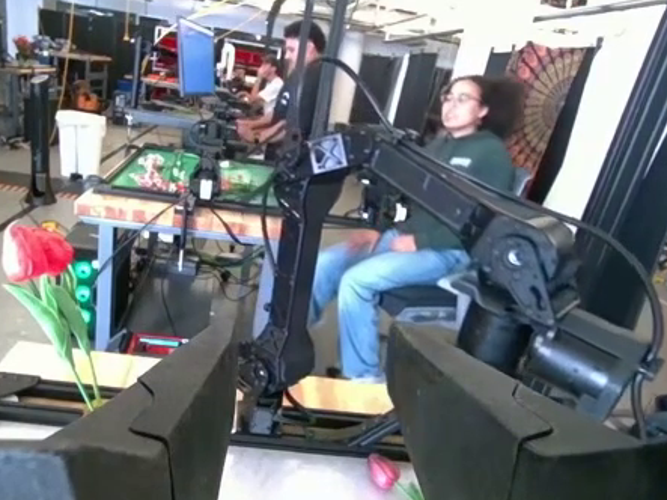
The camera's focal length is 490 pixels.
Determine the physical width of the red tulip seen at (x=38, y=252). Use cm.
My estimate is 5.4 cm.

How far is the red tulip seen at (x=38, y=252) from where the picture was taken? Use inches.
Estimated at 16.4 in.

